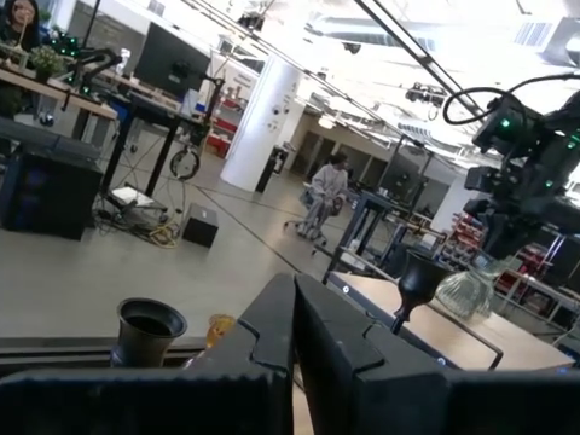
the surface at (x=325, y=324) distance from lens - 0.08 m.
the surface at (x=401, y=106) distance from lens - 5.13 m.
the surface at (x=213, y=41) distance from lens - 5.16 m.
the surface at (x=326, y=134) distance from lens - 5.65 m.
